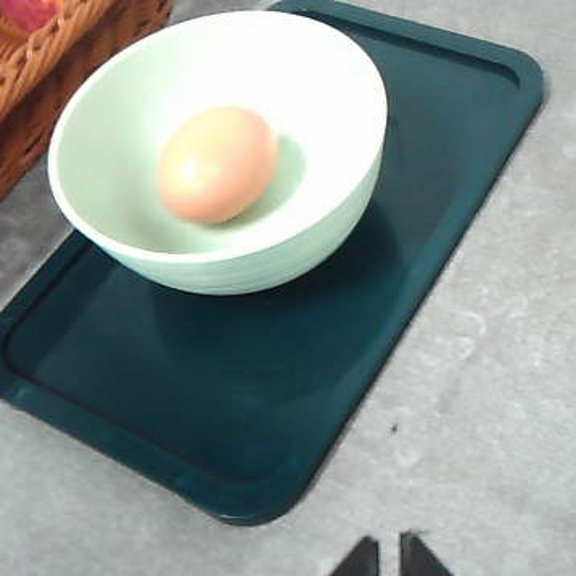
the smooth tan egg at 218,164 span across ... 5 centimeters.
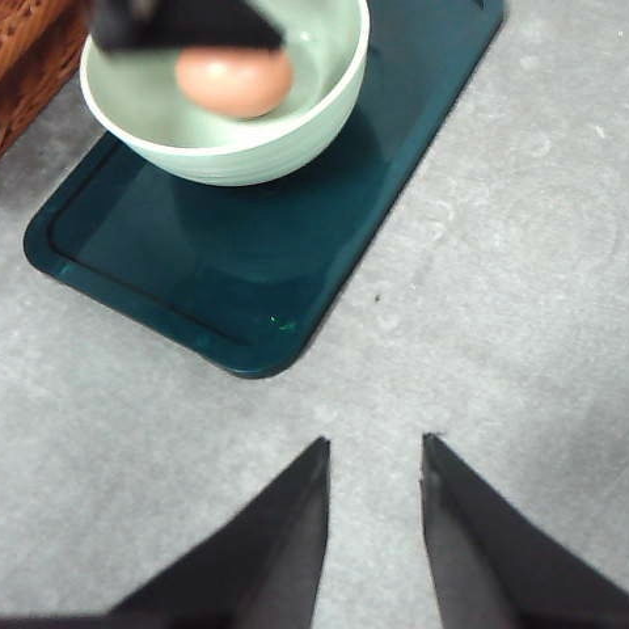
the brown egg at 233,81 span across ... 3 centimeters.
